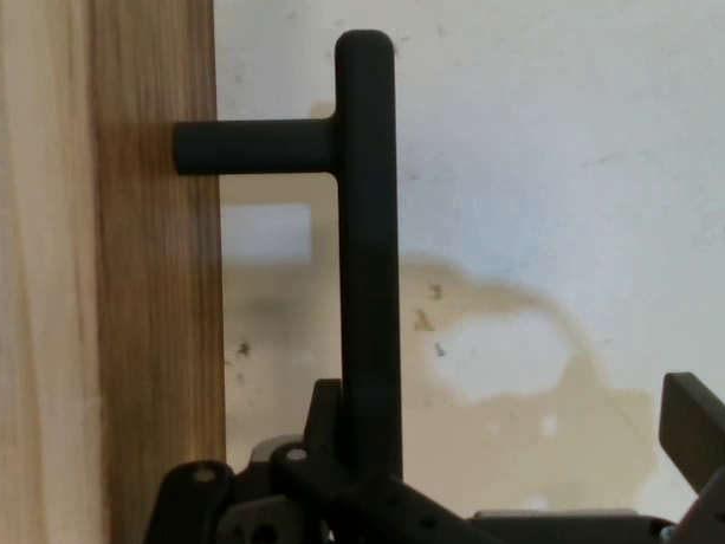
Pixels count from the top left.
lens-to-point [671, 193] distance	24.5 cm
point [629, 451] distance from viewpoint	24.6 cm
camera range to point [606, 245]	24.6 cm
range to point [577, 247]	24.6 cm
point [556, 28] z-depth	24.5 cm
point [329, 489] depth value	11.7 cm
depth to point [723, 264]	24.5 cm
